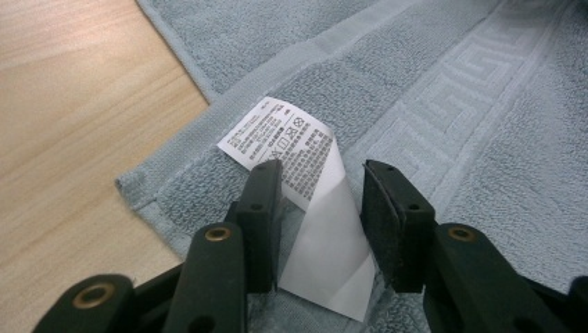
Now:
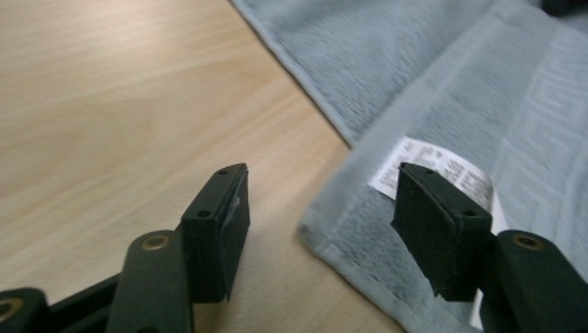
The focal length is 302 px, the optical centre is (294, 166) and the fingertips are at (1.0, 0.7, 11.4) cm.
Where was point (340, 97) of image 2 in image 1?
[211, 60]
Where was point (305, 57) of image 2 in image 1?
[181, 21]
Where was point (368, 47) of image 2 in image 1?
[255, 11]
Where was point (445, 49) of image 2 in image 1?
[357, 12]
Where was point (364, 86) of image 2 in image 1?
[237, 49]
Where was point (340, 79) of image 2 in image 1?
[215, 42]
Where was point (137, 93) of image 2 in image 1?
out of view
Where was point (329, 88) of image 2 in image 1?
[201, 50]
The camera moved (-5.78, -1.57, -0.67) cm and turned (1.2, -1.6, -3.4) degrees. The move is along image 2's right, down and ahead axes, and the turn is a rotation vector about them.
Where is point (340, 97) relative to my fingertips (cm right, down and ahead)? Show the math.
In image 1: (211, 60)
Lens distortion: small
Without the rotation = (211, 60) rotated by (-1.2, 1.6, 3.4) degrees = (227, 63)
Shift in x = 227 - 340 = -113 px
Pixels from centre = 227 - 294 = -67 px
Depth = (focal length * move right - pixels from centre * move ahead) / shift = (302 * (-5.78) - (-67) * (-0.67)) / (-113) = (-1745.56 - 44.89) / (-113) = -1790.45 / (-113) = 15.8 cm
Right of the camera = (x - centre x) * depth / focal length = (340 - 294) * 15.8 / 302 = 2.4 cm
Down from the camera = (y - centre y) * depth / focal length = (97 - 166) * 15.8 / 302 = -3.6 cm
From the fingertips = (right, down, depth) - fingertips = (2.4, -3.6, 15.8) - (1.0, 0.7, 11.4) = (1.4, -4.3, 4.4) cm
Between the fingers? no
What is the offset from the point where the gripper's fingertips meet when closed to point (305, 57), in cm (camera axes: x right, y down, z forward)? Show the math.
In image 1: (181, 21)
Lens distortion: small
Without the rotation = (181, 21) rotated by (-1.2, 1.6, 3.4) degrees = (200, 24)
Shift in x = 200 - 305 = -105 px
Pixels from centre = 200 - 294 = -94 px
Depth = (focal length * move right - pixels from centre * move ahead) / shift = (302 * (-5.78) - (-94) * (-0.67)) / (-105) = (-1745.56 - 62.98) / (-105) = -1808.54 / (-105) = 17.2 cm
Right of the camera = (x - centre x) * depth / focal length = (305 - 294) * 17.2 / 302 = 0.6 cm
Down from the camera = (y - centre y) * depth / focal length = (57 - 166) * 17.2 / 302 = -6.2 cm
From the fingertips = (right, down, depth) - fingertips = (0.6, -6.2, 17.2) - (1.0, 0.7, 11.4) = (-0.4, -6.9, 5.8) cm
Between the fingers? no
